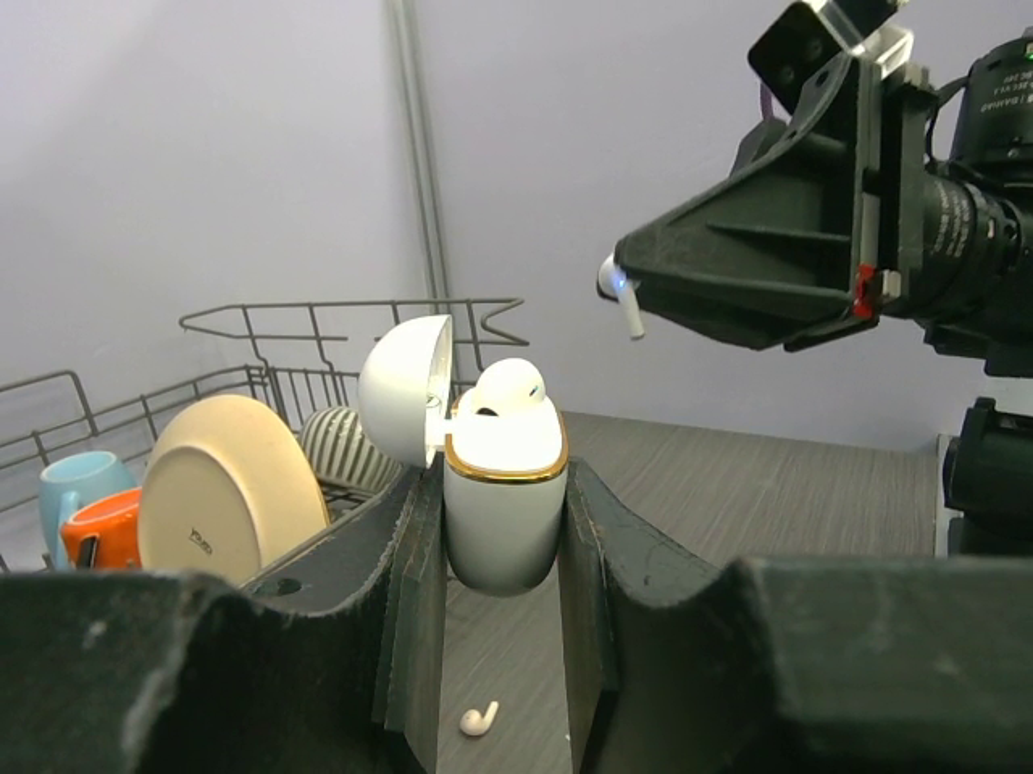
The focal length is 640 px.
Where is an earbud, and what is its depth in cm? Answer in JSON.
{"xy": [615, 282], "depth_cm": 22.1}
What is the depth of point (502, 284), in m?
0.998
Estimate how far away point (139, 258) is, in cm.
68.6
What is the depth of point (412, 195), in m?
1.011
